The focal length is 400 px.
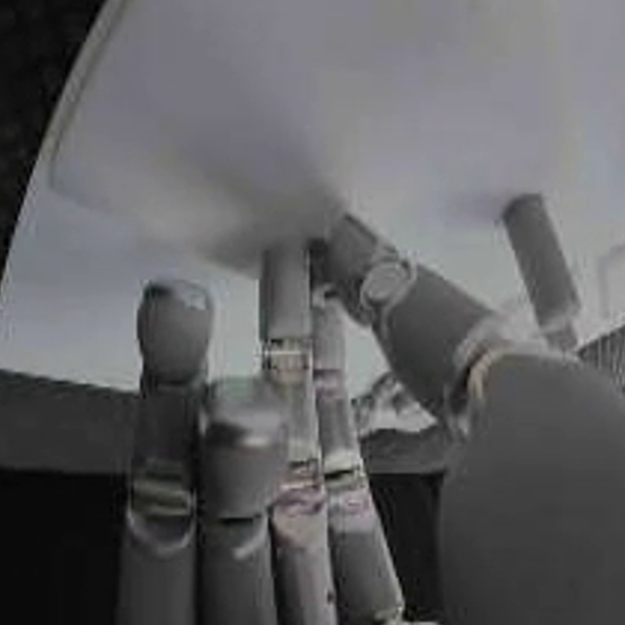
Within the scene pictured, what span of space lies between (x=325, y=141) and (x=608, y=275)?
0.642 ft

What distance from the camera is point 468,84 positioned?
0.103 m

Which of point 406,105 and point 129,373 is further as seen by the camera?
point 129,373

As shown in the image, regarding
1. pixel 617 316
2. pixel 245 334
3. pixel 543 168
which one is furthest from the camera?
pixel 617 316

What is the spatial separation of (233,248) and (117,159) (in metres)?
0.045

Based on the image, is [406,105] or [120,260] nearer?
[406,105]

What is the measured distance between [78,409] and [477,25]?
0.808ft

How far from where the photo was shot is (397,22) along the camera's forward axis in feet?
0.281

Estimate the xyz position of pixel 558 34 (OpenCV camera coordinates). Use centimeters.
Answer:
(6.3, -6.6, 9.0)

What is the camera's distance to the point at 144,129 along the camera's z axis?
0.090 m

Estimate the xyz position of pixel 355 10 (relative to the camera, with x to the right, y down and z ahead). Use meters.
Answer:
(0.007, -0.053, 0.081)

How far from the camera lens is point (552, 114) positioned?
0.113m

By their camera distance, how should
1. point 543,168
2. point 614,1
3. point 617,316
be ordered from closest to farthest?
point 614,1
point 543,168
point 617,316

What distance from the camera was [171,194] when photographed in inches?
4.24

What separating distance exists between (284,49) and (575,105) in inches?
3.76

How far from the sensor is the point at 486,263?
0.179 meters

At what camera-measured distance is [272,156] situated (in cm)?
10.7

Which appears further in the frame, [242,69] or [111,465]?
[111,465]

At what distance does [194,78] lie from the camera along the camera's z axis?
8.5cm

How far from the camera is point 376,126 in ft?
0.356

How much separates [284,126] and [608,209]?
154mm

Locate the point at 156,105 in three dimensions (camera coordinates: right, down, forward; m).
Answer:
(-0.036, -0.038, 0.087)

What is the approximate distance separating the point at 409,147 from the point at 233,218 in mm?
55
